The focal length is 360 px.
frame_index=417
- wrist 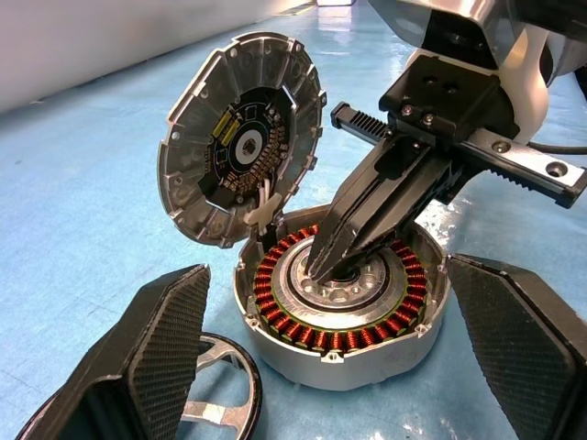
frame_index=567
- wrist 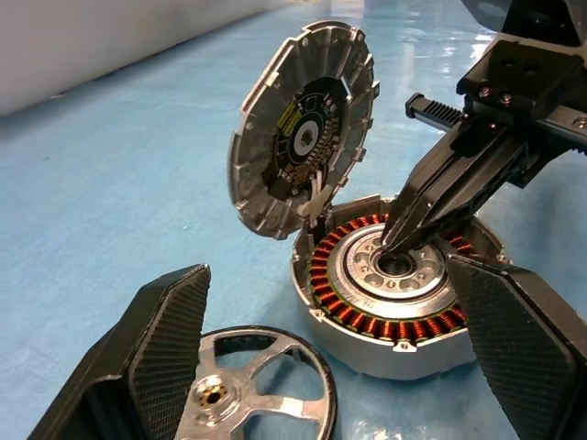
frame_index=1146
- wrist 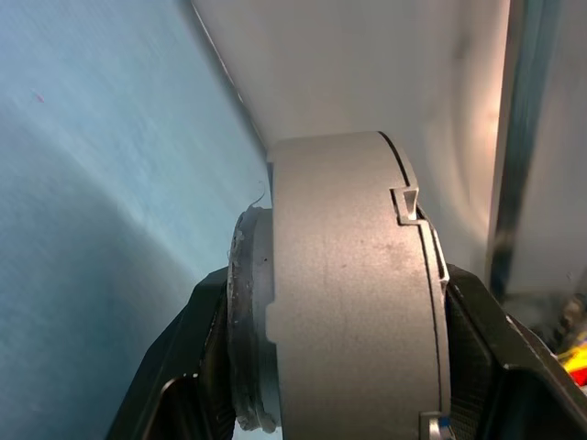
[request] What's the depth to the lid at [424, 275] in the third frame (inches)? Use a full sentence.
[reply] Looking through the camera, the lid at [424, 275] in the third frame is about 2.6 inches away.
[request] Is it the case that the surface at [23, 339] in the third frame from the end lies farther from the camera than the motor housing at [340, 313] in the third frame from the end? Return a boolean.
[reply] true
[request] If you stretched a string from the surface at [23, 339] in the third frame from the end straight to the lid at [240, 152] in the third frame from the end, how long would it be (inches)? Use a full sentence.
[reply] In the real scene, the surface at [23, 339] in the third frame from the end and the lid at [240, 152] in the third frame from the end are separated by 5.6 inches, point to point.
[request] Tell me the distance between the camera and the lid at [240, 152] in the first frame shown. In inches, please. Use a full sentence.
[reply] The lid at [240, 152] in the first frame shown sits 5.8 inches from the camera.
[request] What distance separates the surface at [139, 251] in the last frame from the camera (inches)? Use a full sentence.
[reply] The estimated depth of the surface at [139, 251] in the last frame from the camera is 5.9 inches.
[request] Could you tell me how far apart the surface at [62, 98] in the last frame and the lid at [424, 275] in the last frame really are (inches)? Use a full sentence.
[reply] The actual distance between the surface at [62, 98] in the last frame and the lid at [424, 275] in the last frame is close to 5.5 inches.
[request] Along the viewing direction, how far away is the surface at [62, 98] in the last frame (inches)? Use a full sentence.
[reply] The surface at [62, 98] in the last frame lies at roughly 5.2 inches from the camera.
